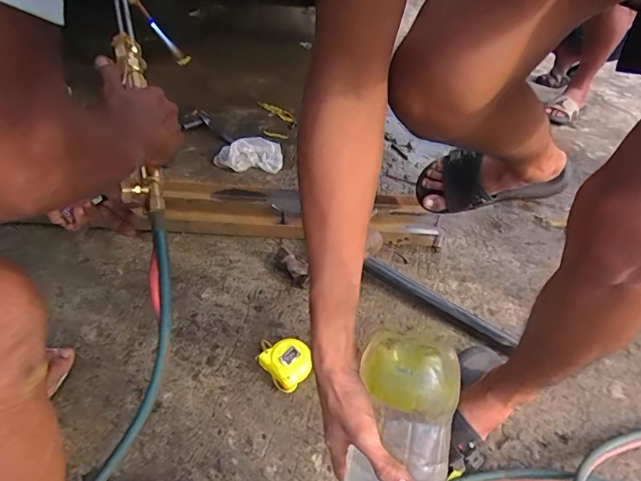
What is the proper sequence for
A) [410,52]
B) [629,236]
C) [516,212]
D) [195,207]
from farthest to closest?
[516,212] → [195,207] → [410,52] → [629,236]

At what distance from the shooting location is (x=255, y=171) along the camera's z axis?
1.24m

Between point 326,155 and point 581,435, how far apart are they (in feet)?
2.16

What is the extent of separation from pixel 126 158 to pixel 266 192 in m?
0.78

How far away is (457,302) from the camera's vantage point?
0.91 metres

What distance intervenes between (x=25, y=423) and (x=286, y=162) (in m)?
1.00

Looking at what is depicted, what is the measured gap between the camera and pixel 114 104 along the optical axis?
482 mm

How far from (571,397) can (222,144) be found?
3.546 ft

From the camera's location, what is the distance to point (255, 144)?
4.195 feet

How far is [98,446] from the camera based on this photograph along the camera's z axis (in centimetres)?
68.0

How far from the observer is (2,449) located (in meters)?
0.35

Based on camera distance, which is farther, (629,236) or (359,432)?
(359,432)

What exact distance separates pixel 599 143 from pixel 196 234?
4.785 ft

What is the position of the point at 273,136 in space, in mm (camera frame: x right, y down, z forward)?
(-152, -336, 1414)

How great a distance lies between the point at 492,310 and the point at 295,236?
45.2cm

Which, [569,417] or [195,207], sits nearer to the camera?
[569,417]

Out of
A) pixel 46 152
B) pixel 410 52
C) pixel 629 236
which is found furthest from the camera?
pixel 410 52

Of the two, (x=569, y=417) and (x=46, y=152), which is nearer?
(x=46, y=152)

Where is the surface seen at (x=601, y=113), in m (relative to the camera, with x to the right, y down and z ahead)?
(1.134, -0.513, 1.770)

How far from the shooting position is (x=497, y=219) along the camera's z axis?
1134mm

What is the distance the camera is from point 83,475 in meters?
0.65

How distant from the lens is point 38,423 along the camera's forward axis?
0.37 m

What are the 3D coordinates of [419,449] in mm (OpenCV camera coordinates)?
(88, 186, 392)
